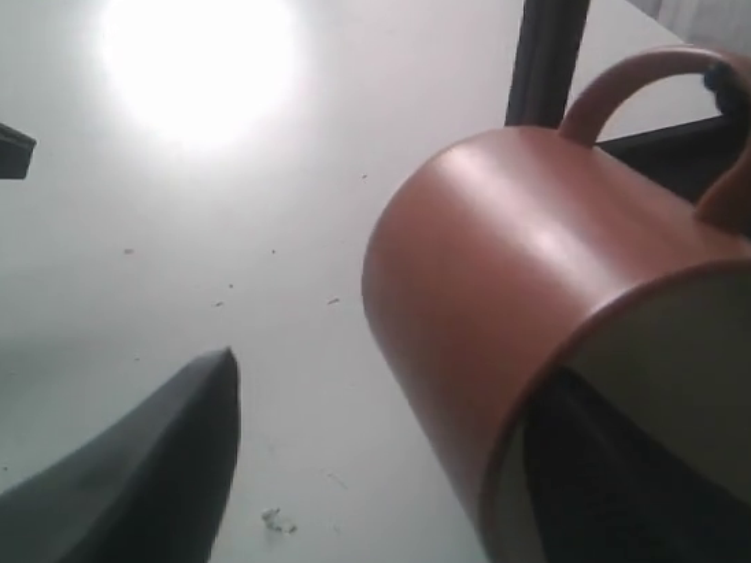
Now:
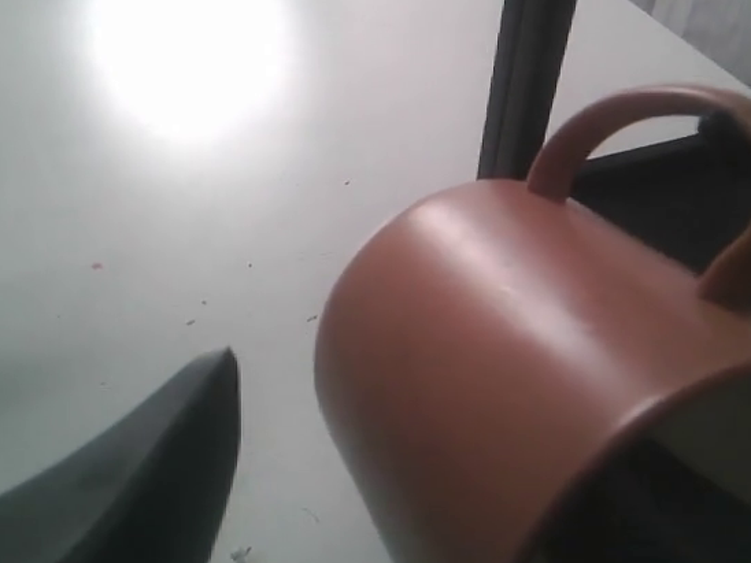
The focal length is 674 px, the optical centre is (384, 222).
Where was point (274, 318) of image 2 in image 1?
[297, 300]
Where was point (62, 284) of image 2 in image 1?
[94, 268]
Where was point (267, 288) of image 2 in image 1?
[290, 273]
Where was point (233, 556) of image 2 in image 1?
[264, 517]
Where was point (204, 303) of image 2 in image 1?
[230, 286]
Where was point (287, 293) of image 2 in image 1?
[308, 278]
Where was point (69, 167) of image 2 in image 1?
[97, 161]
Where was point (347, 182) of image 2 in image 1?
[364, 175]
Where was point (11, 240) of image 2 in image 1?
[44, 228]
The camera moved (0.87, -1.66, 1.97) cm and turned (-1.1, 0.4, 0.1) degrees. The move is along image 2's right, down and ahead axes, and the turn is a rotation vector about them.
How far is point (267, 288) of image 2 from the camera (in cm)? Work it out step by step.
Match in image 1: (290, 273)
Lens distortion: small
Corrected for the turn = (290, 273) rotated by (1.1, -0.4, -0.1) degrees = (285, 260)
Parallax in y = 260 − 288 = -28 px
Pixels from centre = 260 − 222 = 38 px
Depth = (focal length × move down − pixels from centre × move ahead) ÷ parallax = (674 × (-1.66) − 38 × 1.97) ÷ (-28) = (-1118.84 − 74.86) ÷ (-28) = -1193.7 ÷ (-28) = 42.6 cm
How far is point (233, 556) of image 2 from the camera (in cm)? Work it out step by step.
Match in image 1: (264, 517)
Lens distortion: small
Corrected for the turn = (264, 517) rotated by (1.1, -0.4, -0.1) degrees = (261, 502)
Parallax in y = 502 − 556 = -54 px
Pixels from centre = 502 − 222 = 280 px
Depth = (focal length × move down − pixels from centre × move ahead) ÷ parallax = (674 × (-1.66) − 280 × 1.97) ÷ (-54) = (-1118.84 − 551.6) ÷ (-54) = -1670.44 ÷ (-54) = 30.9 cm
